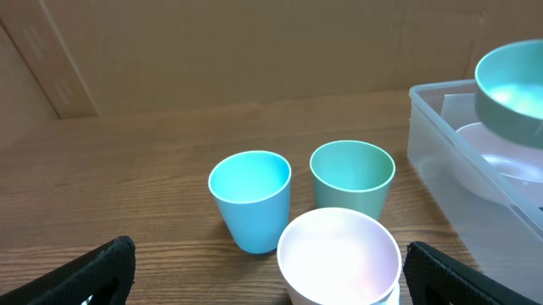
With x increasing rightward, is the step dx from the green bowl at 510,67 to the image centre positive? No.
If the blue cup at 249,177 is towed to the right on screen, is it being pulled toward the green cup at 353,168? Yes.
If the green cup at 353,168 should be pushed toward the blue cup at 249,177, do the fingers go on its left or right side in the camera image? Right.
